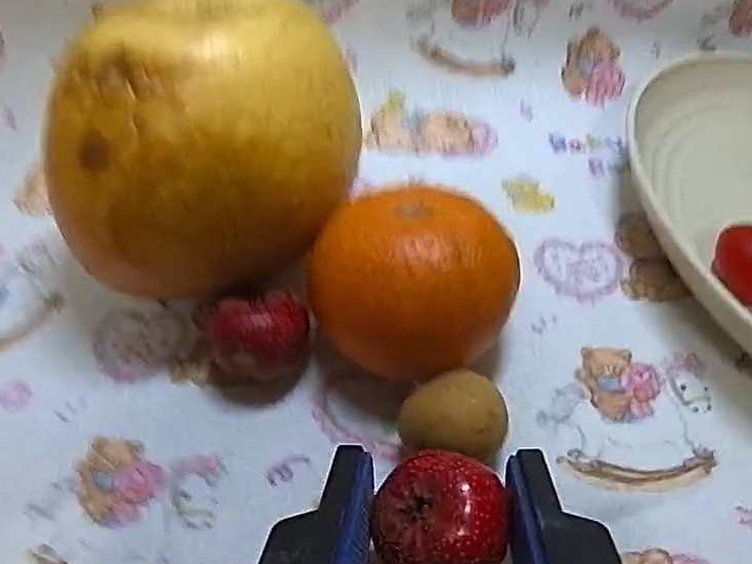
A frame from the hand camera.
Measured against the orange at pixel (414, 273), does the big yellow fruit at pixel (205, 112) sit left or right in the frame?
Left.
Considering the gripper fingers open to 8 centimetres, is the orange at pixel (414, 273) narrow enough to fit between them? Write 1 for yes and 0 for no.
1
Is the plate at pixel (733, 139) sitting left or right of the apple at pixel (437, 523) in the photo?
Right.
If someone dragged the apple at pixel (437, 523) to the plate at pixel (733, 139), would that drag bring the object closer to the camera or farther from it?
Farther.
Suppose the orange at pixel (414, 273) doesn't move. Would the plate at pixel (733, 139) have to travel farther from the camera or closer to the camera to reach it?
Closer.
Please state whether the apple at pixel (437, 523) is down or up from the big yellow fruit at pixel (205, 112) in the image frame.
Down.
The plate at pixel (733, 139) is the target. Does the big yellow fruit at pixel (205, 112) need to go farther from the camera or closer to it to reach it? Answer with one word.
Farther.
